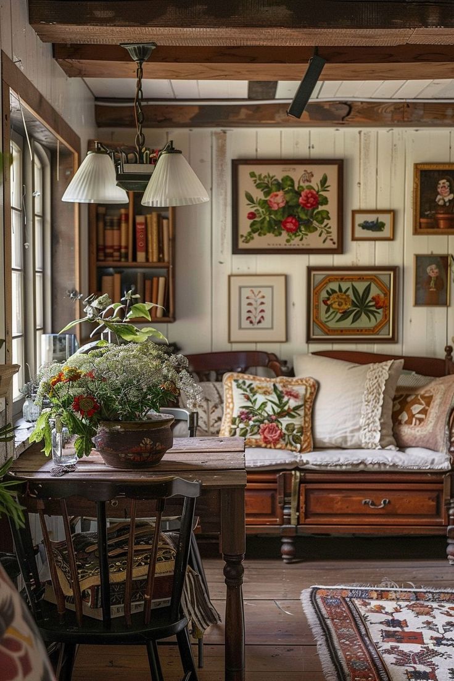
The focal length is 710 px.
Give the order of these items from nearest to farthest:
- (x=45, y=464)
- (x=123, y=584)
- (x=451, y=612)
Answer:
(x=123, y=584), (x=45, y=464), (x=451, y=612)

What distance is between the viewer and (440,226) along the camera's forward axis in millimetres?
4613

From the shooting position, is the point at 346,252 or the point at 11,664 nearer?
the point at 11,664

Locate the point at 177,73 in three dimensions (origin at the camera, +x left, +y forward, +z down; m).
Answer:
(0.25, 3.53, -1.32)

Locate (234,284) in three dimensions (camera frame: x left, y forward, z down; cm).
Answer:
(-5, 468, -37)

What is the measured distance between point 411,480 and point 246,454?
910 mm

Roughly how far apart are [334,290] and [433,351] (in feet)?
2.55

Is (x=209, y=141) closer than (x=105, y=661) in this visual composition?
No

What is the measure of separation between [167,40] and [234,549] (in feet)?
6.74

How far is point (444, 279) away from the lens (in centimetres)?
468

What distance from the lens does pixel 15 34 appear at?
104 inches

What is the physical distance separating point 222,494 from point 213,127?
2.94 metres

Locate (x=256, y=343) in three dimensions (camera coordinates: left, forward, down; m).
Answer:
(-0.20, 4.71, 0.02)

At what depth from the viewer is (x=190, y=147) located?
4633 millimetres

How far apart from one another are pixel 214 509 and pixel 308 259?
2.62 meters

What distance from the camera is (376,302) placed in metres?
4.66

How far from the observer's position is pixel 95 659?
2.81 metres

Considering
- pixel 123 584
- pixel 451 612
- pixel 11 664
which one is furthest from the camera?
pixel 451 612

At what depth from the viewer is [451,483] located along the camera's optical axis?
388cm

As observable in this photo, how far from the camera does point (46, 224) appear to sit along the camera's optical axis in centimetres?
377

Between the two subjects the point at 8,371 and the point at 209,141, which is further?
the point at 209,141

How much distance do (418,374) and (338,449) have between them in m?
0.84

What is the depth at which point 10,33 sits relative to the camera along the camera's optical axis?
257cm
